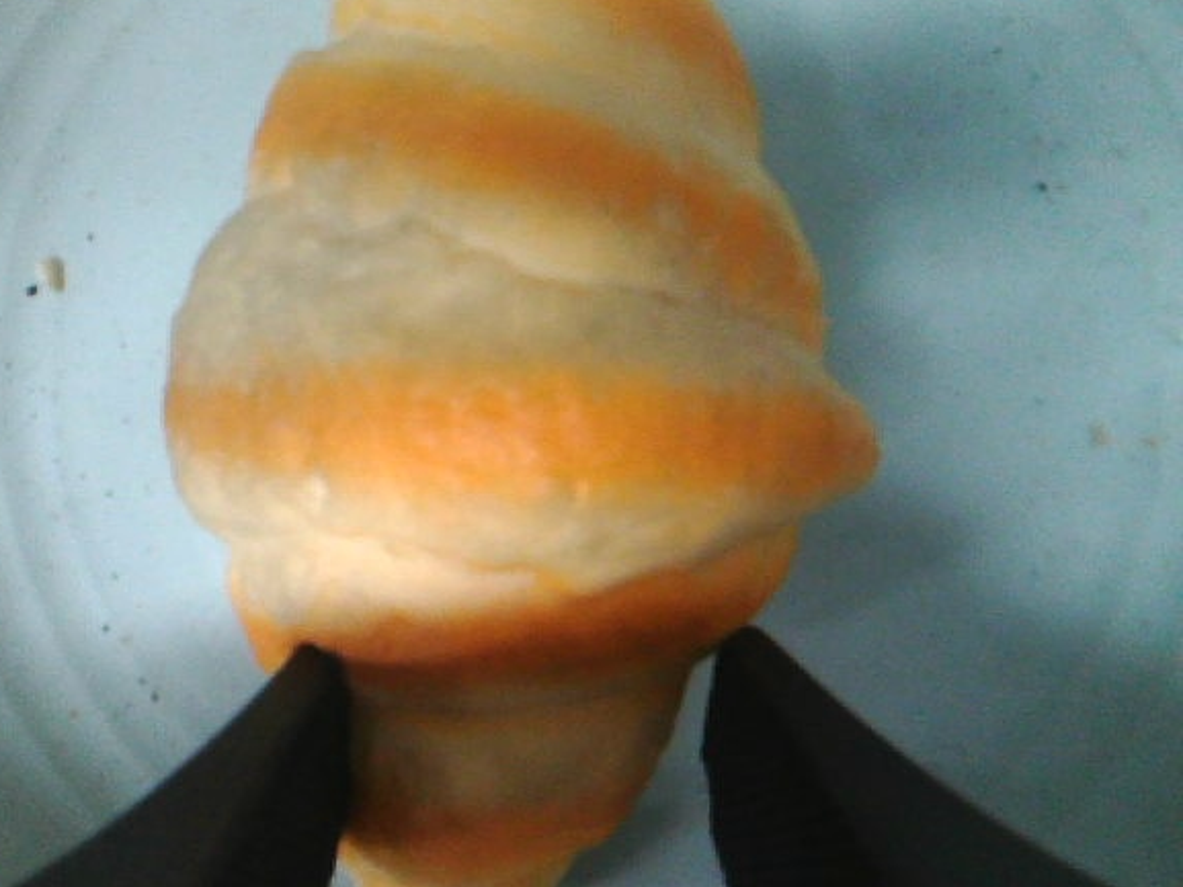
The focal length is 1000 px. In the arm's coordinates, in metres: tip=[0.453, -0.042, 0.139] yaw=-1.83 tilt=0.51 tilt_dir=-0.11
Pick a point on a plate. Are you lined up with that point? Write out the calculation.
Plate: pixel (974, 128)
Where the gripper would land: (540, 711)
Offset right in the image ≈ 0.062 m
Offset up in the image ≈ 0.078 m
Image right, in the arm's axes = (cos(yaw), sin(yaw)) = (cos(-1.83), sin(-1.83)) = (-0.256, -0.967)
Image up, in the arm's axes = (-sin(yaw), cos(yaw)) = (0.967, -0.256)
Move = offset right × image right + offset up × image up = 0.062 × (-0.256, -0.967) + 0.078 × (0.967, -0.256) = (0.060, -0.080) m
Target = tip + move = (0.453, -0.042) + (0.060, -0.080) = (0.513, -0.122) m
Length of the move = √(0.060² + (-0.080)²) = 0.100 m
Lined up (within 0.02 m)? 0.100 ≥ 0.02, so no
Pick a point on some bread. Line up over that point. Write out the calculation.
Bread: pixel (511, 425)
Where the gripper would land: (540, 711)
Offset right in the image ≈ 0.001 m
Offset up in the image ≈ 0.029 m
Image right, in the arm's axes = (cos(yaw), sin(yaw)) = (cos(-1.83), sin(-1.83)) = (-0.256, -0.967)
Image up, in the arm's axes = (-sin(yaw), cos(yaw)) = (0.967, -0.256)
Move = offset right × image right + offset up × image up = 0.001 × (-0.256, -0.967) + 0.029 × (0.967, -0.256) = (0.028, -0.008) m
Target = tip + move = (0.453, -0.042) + (0.028, -0.008) = (0.481, -0.050) m
Length of the move = √(0.028² + (-0.008)²) = 0.029 m
Lined up before the move (within 0.02 m)? 0.029 ≥ 0.02, so no
